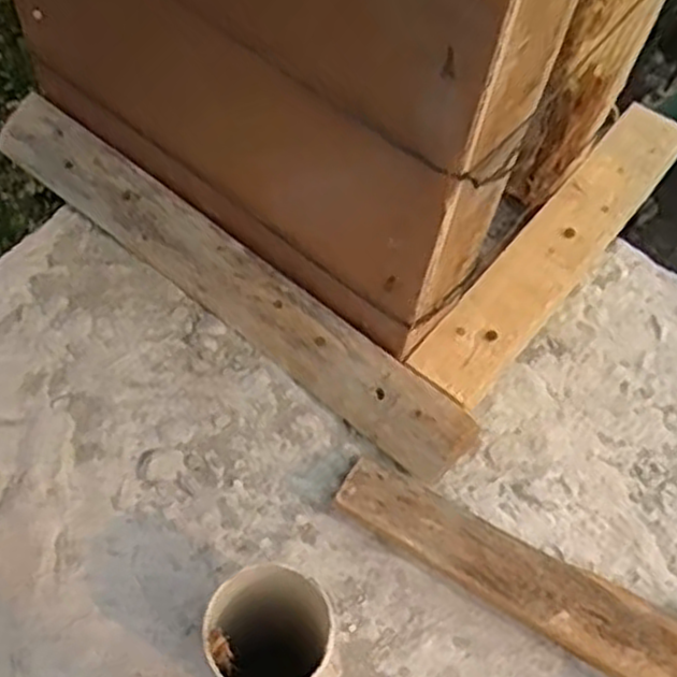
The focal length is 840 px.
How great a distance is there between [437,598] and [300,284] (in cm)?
24.6

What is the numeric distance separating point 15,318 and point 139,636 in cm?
26.4

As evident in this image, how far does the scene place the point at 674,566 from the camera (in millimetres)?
609

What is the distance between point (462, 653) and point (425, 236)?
27.9 cm

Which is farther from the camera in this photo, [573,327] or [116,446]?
[573,327]

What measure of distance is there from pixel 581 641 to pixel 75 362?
0.406 metres

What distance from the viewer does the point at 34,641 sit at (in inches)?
20.88

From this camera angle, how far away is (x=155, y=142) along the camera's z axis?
0.666m

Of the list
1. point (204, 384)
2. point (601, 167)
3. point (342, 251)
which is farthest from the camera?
point (601, 167)

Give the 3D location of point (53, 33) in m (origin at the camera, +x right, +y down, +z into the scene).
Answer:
(-0.216, -0.230, 0.629)

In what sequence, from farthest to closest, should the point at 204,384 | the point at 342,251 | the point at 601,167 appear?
the point at 601,167, the point at 204,384, the point at 342,251

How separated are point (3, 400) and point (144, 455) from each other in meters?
0.116

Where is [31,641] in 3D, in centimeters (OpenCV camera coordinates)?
(-20.1, 19.8, 53.0)

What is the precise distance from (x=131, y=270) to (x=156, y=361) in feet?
0.279

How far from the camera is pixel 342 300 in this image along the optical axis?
1.978 ft

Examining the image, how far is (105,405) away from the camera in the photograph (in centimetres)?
61.7

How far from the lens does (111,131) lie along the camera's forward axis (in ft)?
2.312

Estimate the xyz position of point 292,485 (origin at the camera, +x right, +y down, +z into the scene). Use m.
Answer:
(-0.034, 0.106, 0.601)

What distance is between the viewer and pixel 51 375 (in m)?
0.626

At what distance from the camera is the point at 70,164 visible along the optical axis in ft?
2.270

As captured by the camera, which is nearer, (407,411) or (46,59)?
(407,411)

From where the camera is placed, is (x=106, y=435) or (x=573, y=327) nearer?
(x=106, y=435)

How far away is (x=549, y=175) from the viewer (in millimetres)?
680
